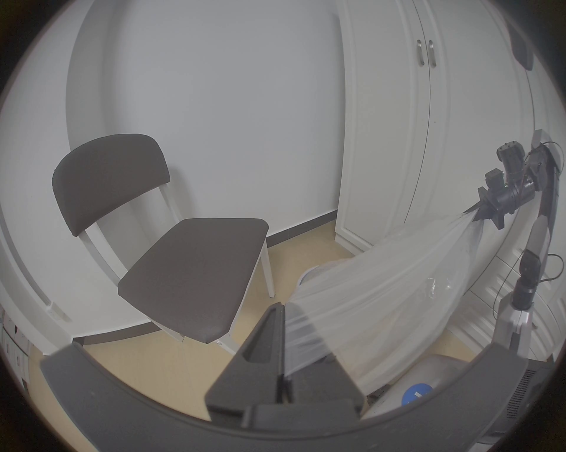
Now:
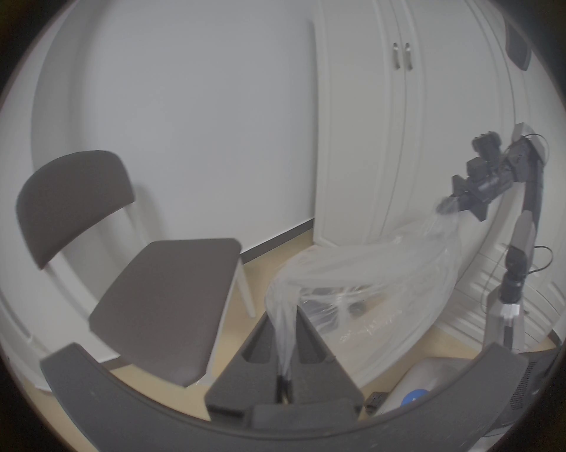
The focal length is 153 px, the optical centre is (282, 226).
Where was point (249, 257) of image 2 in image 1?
[273, 242]
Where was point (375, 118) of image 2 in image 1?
[403, 112]
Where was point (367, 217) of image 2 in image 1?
[390, 211]
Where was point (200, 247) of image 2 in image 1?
[229, 225]
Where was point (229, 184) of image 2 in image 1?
[258, 170]
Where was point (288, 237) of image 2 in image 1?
[311, 226]
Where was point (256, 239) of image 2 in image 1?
[280, 226]
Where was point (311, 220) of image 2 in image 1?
[334, 211]
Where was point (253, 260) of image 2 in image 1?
[277, 245]
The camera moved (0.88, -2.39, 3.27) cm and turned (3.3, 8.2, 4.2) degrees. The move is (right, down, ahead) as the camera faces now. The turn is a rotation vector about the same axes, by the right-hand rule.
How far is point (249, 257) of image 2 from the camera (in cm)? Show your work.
Match in image 1: (273, 242)
Lens distortion: small
Without the rotation = (273, 242) rotated by (-3.3, -8.2, -4.2) degrees = (252, 253)
Parallax in y = 253 - 257 = -4 px, too small to triangulate
Depth: about 99.4 cm
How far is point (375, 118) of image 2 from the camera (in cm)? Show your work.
Match in image 1: (403, 112)
Lens distortion: too large to triangulate
Depth: about 44.9 cm
